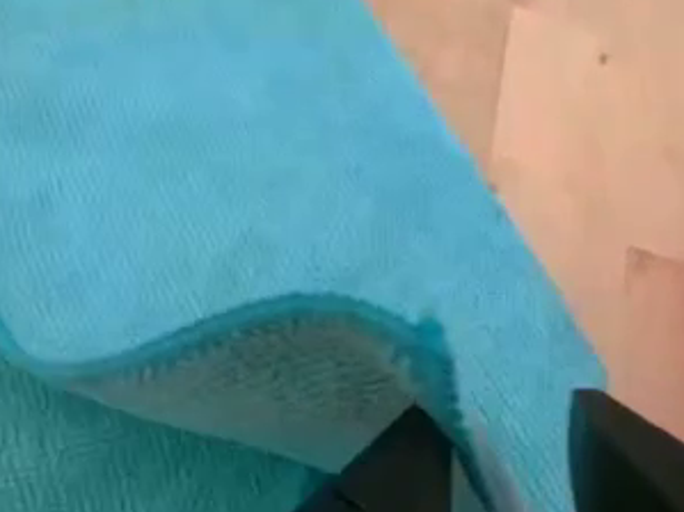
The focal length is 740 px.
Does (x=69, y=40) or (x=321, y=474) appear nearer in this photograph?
(x=321, y=474)

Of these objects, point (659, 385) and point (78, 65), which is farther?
point (78, 65)

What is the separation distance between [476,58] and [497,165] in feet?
0.15

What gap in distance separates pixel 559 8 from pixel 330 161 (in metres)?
0.13

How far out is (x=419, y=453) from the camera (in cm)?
8.1

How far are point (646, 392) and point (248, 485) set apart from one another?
10.9 cm

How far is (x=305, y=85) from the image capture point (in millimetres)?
231

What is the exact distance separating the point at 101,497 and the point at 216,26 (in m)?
0.15

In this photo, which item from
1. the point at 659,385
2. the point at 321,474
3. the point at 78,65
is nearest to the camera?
the point at 321,474

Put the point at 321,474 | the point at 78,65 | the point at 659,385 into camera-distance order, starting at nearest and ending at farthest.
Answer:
the point at 321,474, the point at 659,385, the point at 78,65

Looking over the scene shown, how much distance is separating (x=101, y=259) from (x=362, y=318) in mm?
101

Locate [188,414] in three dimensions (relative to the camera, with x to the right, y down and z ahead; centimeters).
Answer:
(-2.9, 3.1, 14.6)

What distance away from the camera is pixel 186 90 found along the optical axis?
8.77 inches

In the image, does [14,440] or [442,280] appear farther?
[442,280]

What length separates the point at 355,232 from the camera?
20.3 cm

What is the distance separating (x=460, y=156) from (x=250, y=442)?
116 millimetres

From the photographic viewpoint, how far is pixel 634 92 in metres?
0.26

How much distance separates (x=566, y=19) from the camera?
10.87 inches

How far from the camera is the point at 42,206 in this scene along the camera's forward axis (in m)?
0.20

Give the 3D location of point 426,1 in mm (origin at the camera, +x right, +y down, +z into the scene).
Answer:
(31, -91, 267)

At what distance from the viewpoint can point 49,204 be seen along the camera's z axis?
0.20 metres

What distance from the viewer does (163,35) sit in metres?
0.23

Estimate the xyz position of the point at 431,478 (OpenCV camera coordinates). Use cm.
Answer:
(1.0, 2.4, 7.7)
